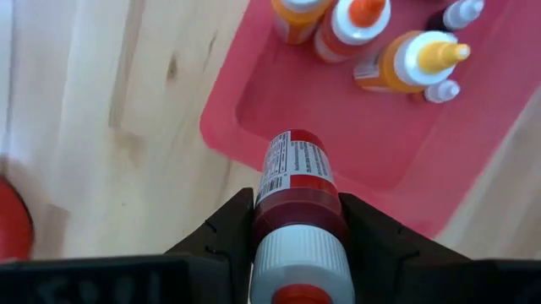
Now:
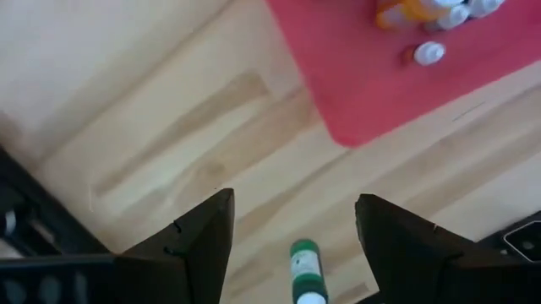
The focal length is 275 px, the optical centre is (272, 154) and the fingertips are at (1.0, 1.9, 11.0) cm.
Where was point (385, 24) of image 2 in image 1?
[366, 89]
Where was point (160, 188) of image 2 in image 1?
out of view
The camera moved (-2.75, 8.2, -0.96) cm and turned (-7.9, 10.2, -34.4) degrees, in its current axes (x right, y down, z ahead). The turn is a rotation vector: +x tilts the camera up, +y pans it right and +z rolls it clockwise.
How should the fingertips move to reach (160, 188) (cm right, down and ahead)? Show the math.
Same point in image 1: out of view, so can't triangulate
Depth by eye ≈ 32.1 cm
Right of the camera ≈ -13.3 cm
Down from the camera ≈ 4.0 cm
From the fingertips = (right, down, depth) - fingertips = (-13.3, 4.0, 32.1) - (1.0, 1.9, 11.0) = (-14.3, 2.1, 21.1) cm
Would closing now pinch that exact spot? no
